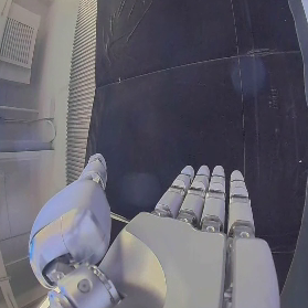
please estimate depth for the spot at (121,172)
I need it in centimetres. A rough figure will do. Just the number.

90

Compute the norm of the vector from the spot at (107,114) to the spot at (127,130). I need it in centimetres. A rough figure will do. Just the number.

18

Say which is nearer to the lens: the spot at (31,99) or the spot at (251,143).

spot at (251,143)

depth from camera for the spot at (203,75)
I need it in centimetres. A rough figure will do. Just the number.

67

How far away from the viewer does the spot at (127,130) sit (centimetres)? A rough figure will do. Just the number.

87

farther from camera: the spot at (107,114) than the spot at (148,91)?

Yes.

